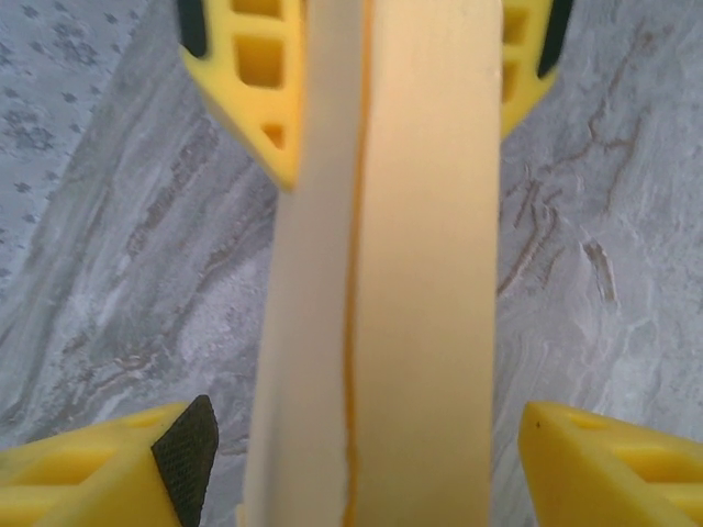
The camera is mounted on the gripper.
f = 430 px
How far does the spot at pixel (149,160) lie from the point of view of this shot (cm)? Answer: 36.2 centimetres
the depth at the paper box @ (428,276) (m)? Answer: 0.063 metres
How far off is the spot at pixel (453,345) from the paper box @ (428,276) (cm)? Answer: 1.0 centimetres
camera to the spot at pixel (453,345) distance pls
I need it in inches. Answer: 2.4 inches
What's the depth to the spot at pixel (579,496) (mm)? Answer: 68 millimetres
